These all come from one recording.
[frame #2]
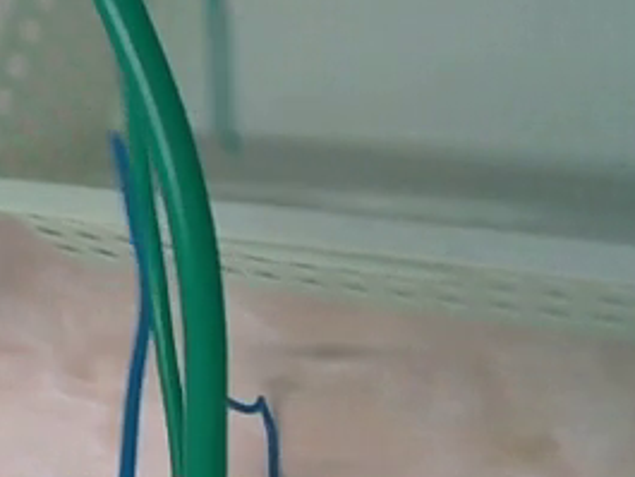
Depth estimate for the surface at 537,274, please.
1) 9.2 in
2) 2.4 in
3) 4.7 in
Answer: 1
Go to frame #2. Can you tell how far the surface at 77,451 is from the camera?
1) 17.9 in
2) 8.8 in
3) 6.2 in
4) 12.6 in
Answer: 4
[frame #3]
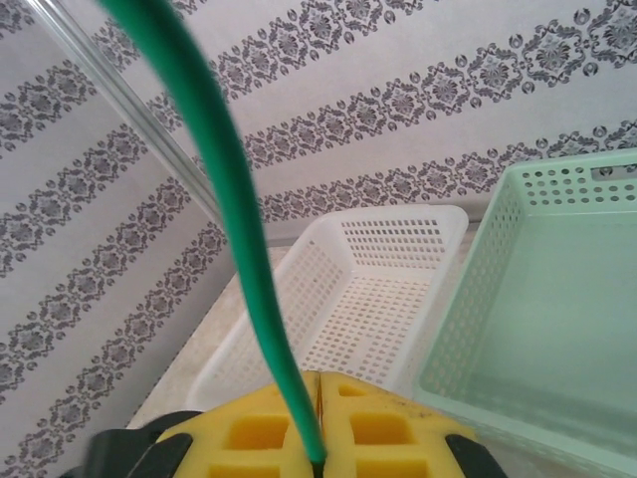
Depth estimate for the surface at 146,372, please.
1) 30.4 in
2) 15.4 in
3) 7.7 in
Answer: 1
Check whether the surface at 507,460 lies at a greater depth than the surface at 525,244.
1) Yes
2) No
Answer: 2
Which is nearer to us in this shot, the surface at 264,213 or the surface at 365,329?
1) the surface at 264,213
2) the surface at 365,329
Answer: 2
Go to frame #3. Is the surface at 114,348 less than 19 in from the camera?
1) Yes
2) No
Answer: 2
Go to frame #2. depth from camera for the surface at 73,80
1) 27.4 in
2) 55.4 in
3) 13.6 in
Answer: 3
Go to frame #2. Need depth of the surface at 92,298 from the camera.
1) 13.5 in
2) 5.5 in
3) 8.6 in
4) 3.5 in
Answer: 1
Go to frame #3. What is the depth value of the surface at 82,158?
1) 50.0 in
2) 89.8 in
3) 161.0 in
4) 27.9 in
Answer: 4
